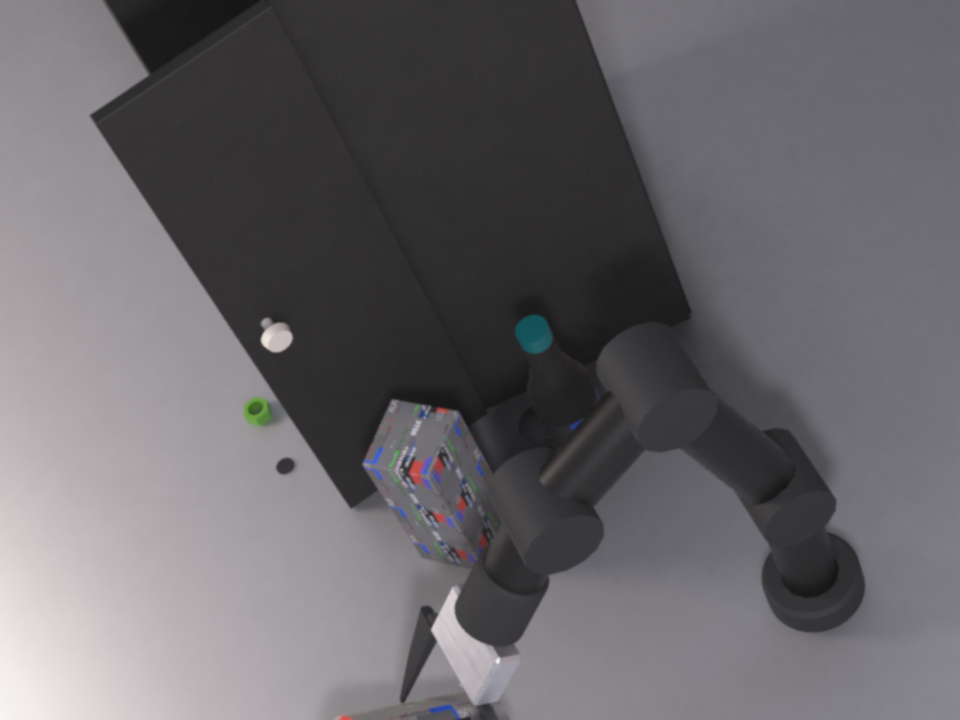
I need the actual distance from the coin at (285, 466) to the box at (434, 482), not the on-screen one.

31 cm

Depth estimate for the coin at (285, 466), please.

227 cm

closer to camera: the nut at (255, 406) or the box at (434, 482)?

the box

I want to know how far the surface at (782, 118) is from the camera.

234 cm

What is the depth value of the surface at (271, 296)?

197 cm

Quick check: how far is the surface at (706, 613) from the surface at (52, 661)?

66 cm

